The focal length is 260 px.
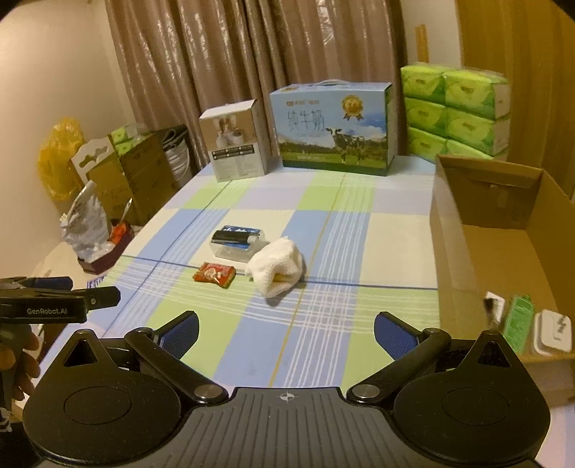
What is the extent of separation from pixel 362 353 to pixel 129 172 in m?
1.210

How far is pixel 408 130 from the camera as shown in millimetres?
602

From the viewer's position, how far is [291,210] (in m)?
0.521

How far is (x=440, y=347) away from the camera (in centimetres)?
7.4

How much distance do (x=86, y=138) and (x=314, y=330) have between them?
1876 millimetres

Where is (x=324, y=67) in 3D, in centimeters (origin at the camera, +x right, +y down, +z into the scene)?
(19.6, -93.9, 115.7)

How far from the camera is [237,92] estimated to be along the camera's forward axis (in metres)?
1.348

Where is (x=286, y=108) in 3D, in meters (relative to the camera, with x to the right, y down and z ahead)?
(0.001, -0.323, 0.565)

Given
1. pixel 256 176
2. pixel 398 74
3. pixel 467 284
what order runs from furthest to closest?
pixel 398 74
pixel 256 176
pixel 467 284

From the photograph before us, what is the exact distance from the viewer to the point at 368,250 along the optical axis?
0.402 metres

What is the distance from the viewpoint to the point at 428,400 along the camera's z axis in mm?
49

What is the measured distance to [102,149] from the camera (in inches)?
48.51

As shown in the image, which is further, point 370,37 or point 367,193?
point 370,37

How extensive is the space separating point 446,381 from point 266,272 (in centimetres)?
29.8

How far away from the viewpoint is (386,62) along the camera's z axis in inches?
41.75

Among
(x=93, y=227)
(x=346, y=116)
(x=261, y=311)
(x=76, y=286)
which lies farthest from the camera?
(x=93, y=227)

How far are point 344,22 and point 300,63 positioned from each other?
1.112ft

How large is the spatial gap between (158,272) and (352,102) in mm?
506

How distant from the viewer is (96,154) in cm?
118.9

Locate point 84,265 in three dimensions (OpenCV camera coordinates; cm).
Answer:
(-87.8, 7.1, 93.5)

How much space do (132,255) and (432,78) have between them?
0.756 meters

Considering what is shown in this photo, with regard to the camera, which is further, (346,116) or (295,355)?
(346,116)
